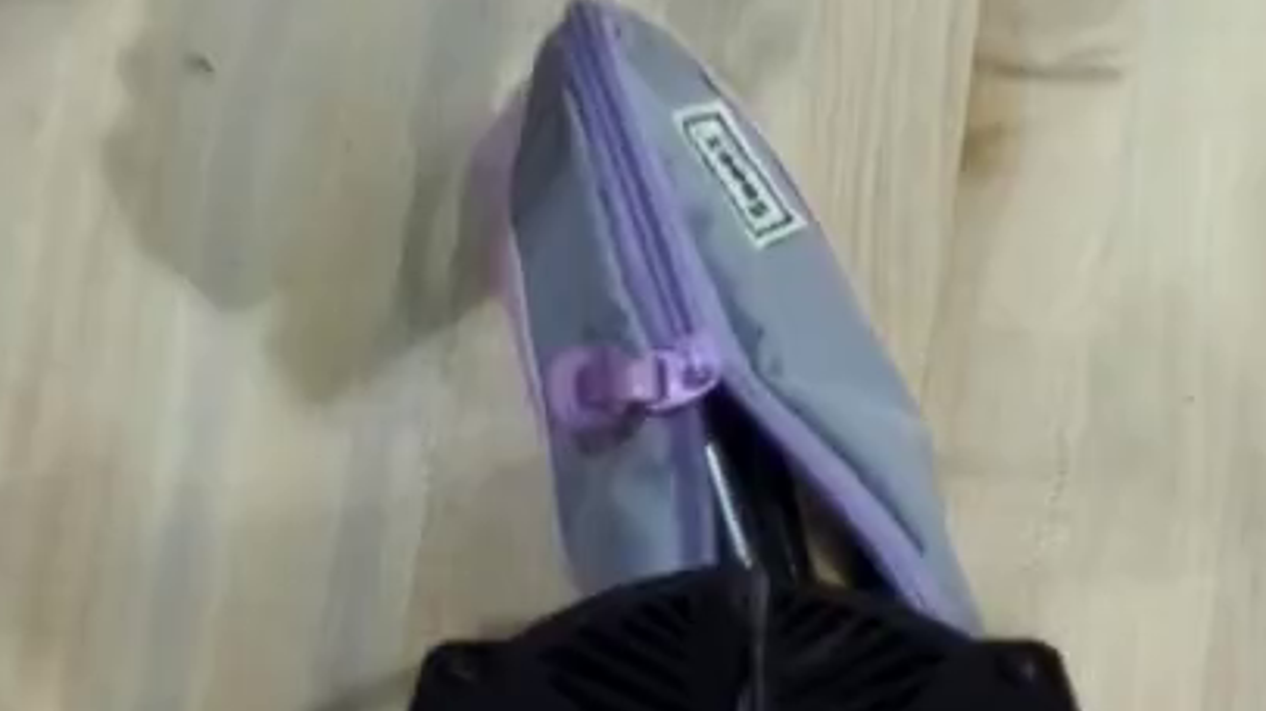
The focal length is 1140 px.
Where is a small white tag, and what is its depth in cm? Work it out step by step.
Pixel: (771, 222)
Endpoints: (697, 105), (784, 238)
Span in pixels = √((784 − 697)² + (238 − 105)²) = 159 px
Physical span ≈ 3.8 cm
Distance = focal length × physical span / span in pixels = 1140 × 3.8 / 159 = 27.2 cm
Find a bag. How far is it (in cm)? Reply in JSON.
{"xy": [709, 369], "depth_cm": 23.3}
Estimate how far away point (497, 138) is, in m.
0.332
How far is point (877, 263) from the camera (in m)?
0.334
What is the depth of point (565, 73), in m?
0.256
